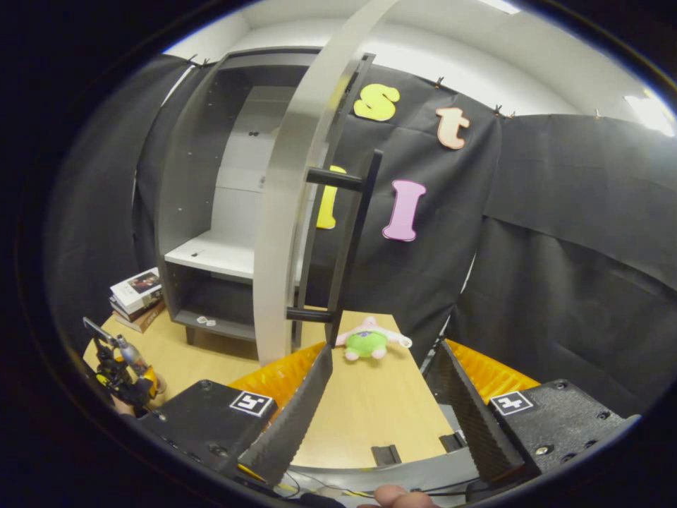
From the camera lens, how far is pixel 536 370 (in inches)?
19.50

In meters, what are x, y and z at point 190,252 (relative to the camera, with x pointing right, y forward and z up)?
(-0.333, 0.427, 0.005)

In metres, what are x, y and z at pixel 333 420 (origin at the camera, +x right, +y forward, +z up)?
(-0.034, 0.359, -0.396)

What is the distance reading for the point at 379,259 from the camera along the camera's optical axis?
3.334 ft

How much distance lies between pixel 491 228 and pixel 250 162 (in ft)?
3.41

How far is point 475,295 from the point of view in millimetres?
949

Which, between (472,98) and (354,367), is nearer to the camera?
(354,367)

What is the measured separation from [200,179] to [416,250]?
91.6 cm

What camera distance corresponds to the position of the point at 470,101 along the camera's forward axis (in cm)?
76.0

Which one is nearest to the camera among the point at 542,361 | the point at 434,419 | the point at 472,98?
the point at 434,419

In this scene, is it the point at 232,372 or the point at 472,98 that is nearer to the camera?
the point at 232,372

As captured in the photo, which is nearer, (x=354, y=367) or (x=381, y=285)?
(x=354, y=367)

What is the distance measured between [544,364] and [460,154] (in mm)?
1101

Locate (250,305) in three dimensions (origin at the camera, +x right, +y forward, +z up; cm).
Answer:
(-25.4, 59.6, -16.1)

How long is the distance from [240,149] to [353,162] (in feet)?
1.60

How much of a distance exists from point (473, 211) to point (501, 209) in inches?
5.61

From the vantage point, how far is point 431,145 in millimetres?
854

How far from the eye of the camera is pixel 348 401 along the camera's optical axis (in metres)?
0.42

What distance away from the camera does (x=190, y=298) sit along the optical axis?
519mm

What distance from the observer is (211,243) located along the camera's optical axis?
51.6 cm

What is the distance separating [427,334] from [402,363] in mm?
743

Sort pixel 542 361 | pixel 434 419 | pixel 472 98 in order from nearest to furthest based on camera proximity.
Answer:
pixel 434 419 → pixel 542 361 → pixel 472 98

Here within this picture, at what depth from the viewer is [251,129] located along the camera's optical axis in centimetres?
53.3
